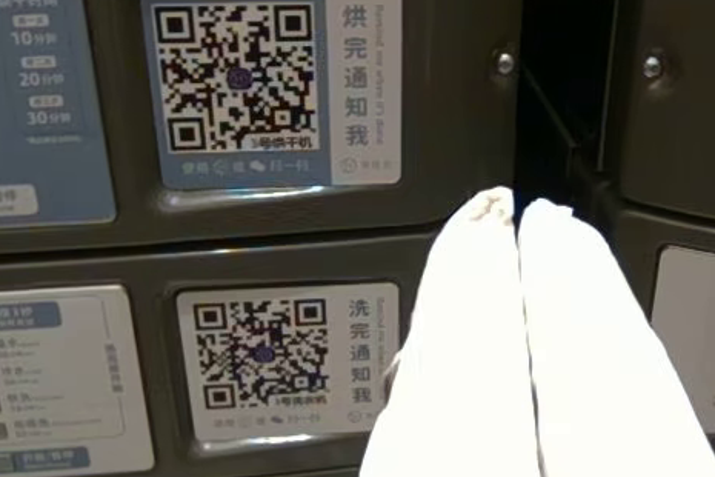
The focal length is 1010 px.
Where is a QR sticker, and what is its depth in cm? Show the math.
Location: (234, 46)
Opposite edges: (160, 79), (318, 74)
Apparent span = sqrt((318 - 160)**2 + (79 - 74)**2) = 158 px
Actual span ~ 6.3 cm
Depth = focal length * actual span / apparent span = 1010 * 6.3 / 158 = 40.3 cm
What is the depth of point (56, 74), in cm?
38.8
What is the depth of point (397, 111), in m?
0.422
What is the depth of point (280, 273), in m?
0.452
